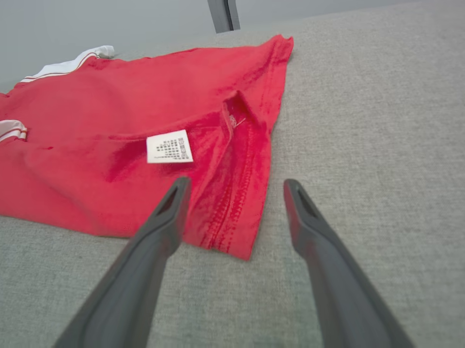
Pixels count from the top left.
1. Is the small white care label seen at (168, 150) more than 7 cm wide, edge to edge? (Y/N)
N.
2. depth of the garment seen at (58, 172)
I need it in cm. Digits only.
18.1
